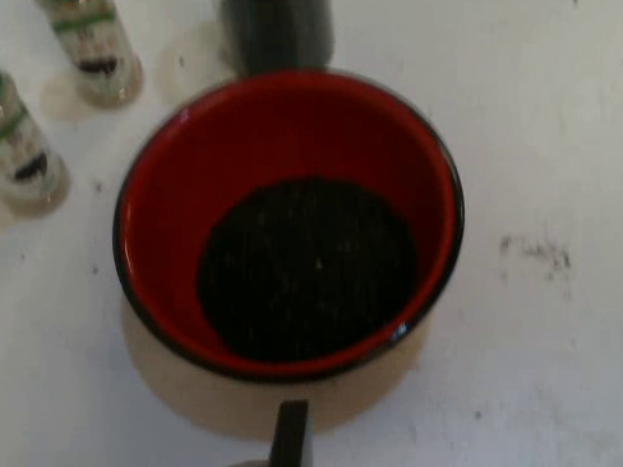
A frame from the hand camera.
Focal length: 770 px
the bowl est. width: 154 millimetres
